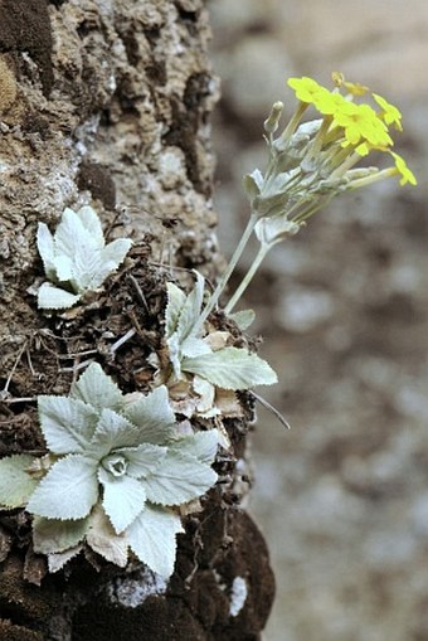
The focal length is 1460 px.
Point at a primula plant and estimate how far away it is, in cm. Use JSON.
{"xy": [314, 164], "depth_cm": 38.6}
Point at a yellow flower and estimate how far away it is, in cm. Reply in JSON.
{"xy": [361, 125], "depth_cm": 37.0}
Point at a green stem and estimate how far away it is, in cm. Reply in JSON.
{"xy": [227, 272], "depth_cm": 38.8}
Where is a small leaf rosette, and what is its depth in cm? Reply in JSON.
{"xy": [76, 258], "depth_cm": 39.1}
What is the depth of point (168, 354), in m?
0.38
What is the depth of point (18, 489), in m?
0.37
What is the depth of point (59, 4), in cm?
42.0
